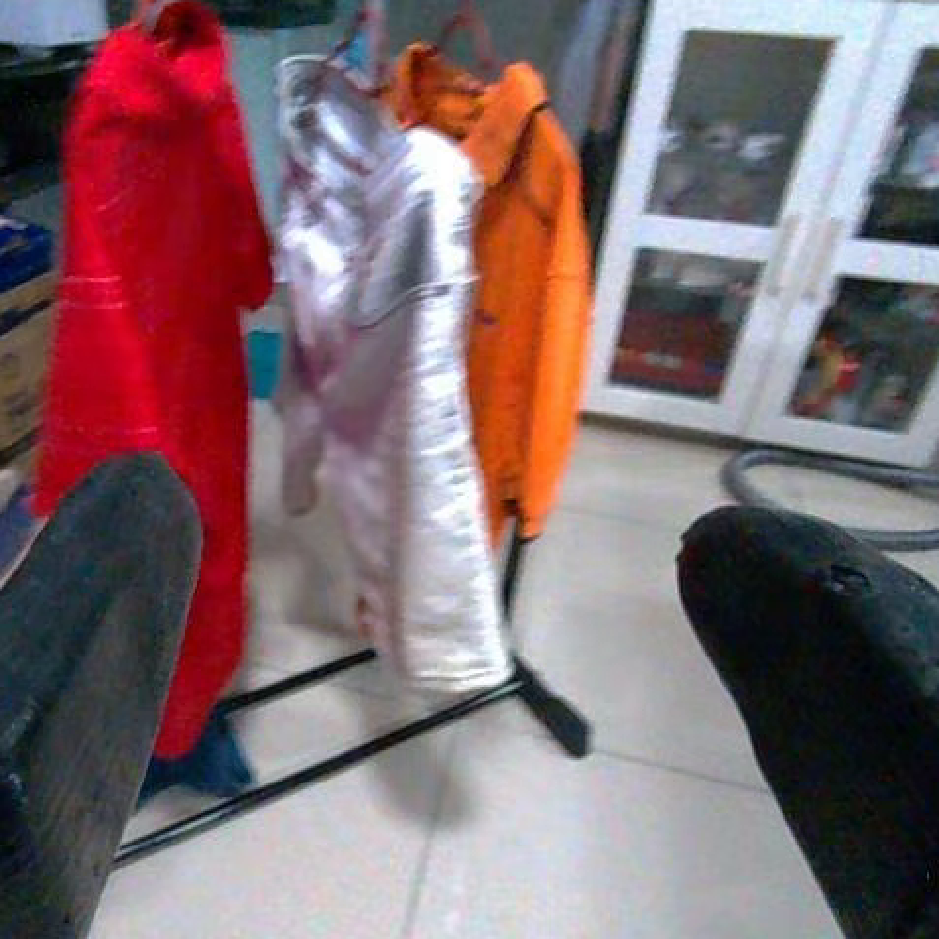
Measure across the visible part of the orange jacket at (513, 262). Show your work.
Real size ≈ 33.6 cm
Opposite edges: (469, 75), (563, 471)
Apparent size = sqrt((563 - 469)^2 + (471 - 75)^2) = 407 px
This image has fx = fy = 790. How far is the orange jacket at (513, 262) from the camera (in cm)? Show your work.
Depth = focal length * real size / apparent size = 790 * 33.6 / 407 = 65.2 cm
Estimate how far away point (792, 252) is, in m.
1.306
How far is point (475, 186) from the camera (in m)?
0.552
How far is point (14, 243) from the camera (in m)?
1.191
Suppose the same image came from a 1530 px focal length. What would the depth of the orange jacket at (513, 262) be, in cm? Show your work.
Depth = focal length * real size / apparent size = 1530 * 33.6 / 407 = 126.3 cm
